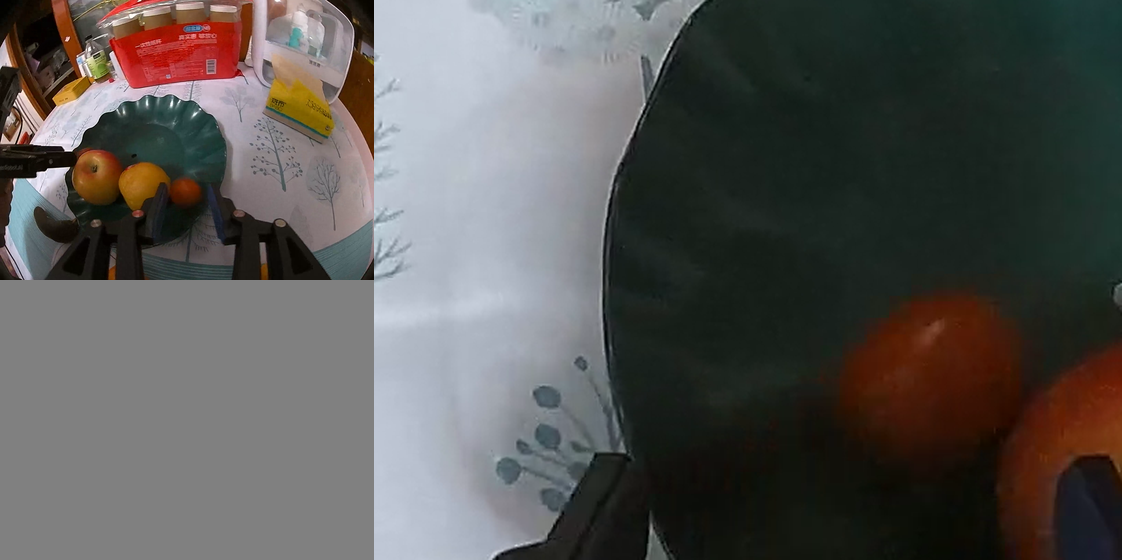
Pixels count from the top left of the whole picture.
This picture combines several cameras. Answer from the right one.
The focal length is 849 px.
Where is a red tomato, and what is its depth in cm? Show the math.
Pixel: (934, 380)
Edge pixels: (837, 378), (1023, 378)
Size in the image = 1023 − 837 = 186 px
Real size ≈ 3.6 cm
Distance from the camera = focal length × real size ÷ size in the image = 849 × 3.6 ÷ 186 = 16.4 cm
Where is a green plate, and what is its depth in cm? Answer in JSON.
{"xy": [1023, 44], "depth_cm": 21.9}
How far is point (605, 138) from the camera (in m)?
0.196
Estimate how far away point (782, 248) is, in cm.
18.2
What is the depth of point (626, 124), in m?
0.198
